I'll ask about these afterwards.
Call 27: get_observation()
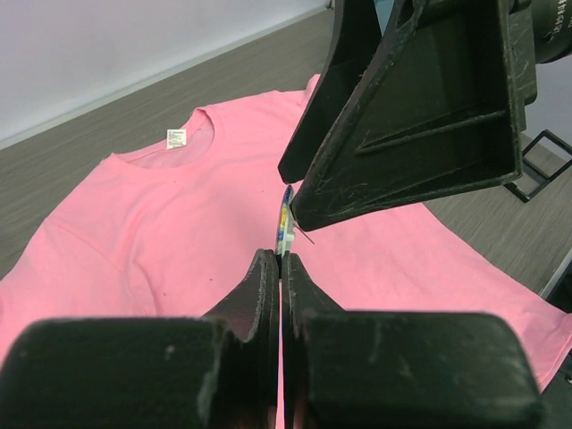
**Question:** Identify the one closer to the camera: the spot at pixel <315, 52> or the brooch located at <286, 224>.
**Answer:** brooch located at <286, 224>

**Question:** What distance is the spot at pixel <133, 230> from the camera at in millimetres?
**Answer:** 482

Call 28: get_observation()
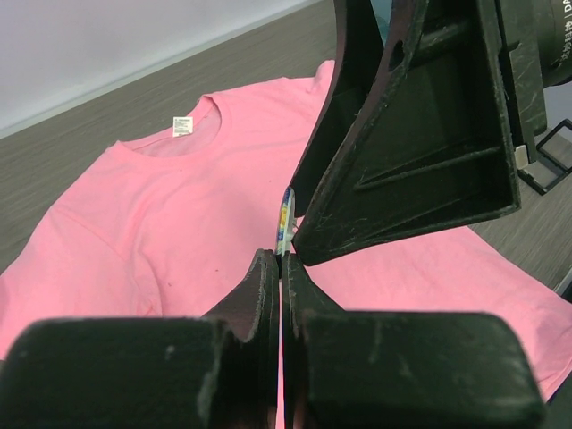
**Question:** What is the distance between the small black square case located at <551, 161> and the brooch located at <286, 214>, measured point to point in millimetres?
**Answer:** 652

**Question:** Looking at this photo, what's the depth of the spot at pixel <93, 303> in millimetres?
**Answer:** 417

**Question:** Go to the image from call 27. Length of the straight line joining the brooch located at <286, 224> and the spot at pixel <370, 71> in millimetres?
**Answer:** 63

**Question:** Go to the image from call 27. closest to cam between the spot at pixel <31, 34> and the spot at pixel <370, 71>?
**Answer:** spot at pixel <370, 71>

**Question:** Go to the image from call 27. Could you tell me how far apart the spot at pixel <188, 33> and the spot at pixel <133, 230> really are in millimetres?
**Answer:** 424

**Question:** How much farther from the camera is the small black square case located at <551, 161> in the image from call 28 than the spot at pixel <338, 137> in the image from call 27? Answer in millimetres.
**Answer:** 473

